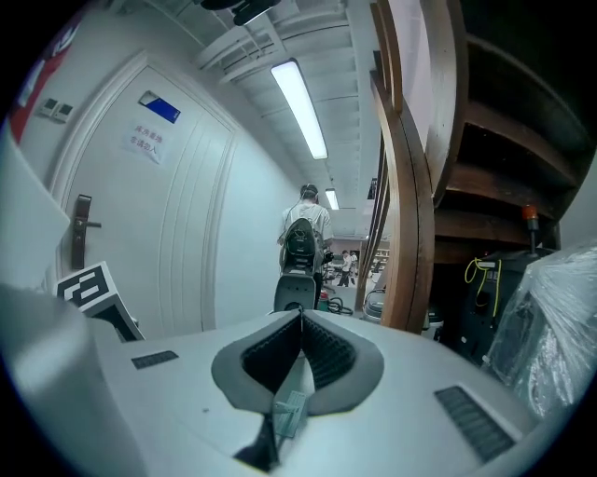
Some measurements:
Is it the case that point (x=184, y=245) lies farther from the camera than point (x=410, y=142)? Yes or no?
Yes.
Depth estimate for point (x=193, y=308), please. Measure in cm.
85
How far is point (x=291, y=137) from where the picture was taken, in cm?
180
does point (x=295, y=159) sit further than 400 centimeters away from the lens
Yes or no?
No.
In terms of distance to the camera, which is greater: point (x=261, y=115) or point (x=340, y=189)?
point (x=340, y=189)
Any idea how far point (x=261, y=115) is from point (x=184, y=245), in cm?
173
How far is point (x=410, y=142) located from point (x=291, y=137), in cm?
179
